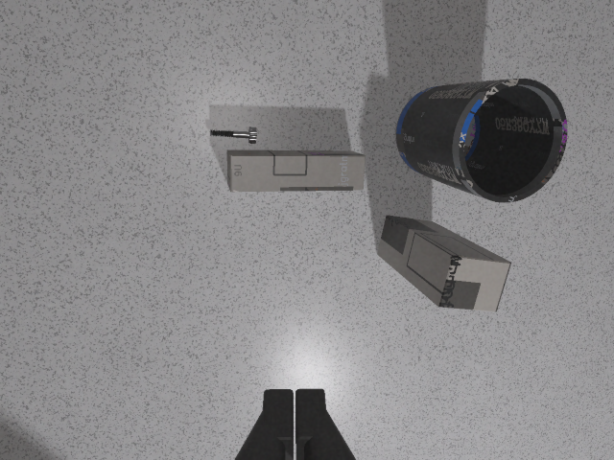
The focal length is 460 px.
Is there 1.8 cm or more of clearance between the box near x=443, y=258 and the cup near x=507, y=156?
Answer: Yes
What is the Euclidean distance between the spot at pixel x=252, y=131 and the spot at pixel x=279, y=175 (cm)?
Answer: About 3.9 cm
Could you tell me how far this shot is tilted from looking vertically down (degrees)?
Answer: About 21 deg
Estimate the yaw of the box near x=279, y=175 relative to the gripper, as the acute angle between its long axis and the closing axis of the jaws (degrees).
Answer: About 2 deg
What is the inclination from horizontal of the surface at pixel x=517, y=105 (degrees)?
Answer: About 89 deg
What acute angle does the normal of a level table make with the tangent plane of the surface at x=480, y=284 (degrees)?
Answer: About 90 deg
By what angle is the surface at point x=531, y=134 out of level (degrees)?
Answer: About 89 deg
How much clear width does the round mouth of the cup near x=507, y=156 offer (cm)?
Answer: About 6.8 cm
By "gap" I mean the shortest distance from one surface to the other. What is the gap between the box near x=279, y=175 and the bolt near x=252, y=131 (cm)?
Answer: About 0.5 cm
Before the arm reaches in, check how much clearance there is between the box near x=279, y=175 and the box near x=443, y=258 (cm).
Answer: About 4.3 cm
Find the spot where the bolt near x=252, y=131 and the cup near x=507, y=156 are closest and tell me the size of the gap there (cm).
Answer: About 11.1 cm
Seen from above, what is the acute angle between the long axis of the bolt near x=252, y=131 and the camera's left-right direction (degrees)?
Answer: About 4 deg
